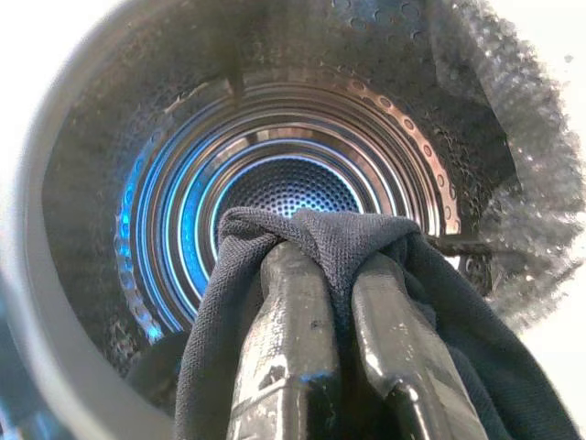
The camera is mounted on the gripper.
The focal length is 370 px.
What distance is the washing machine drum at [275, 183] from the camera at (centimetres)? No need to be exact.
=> 73 cm
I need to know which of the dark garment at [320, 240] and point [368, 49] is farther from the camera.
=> point [368, 49]
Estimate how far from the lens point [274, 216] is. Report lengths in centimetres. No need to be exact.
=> 10 cm
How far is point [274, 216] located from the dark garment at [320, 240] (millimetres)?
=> 20 mm
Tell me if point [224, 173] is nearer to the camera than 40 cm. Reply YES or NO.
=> NO
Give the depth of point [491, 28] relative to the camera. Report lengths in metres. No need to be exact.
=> 0.23 m
